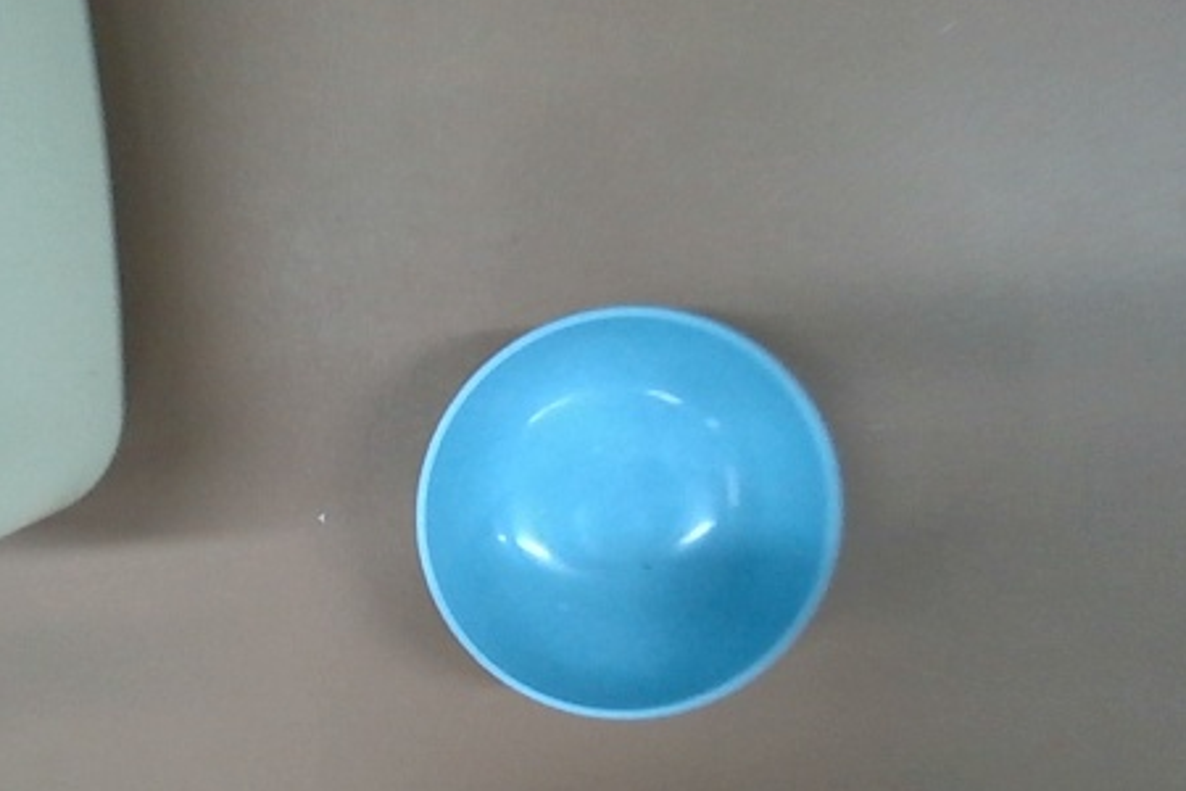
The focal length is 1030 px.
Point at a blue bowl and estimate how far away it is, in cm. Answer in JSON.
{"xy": [631, 481], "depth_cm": 36.2}
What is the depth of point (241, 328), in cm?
37.2
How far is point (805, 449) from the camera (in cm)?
33.0
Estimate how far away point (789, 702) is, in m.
0.394
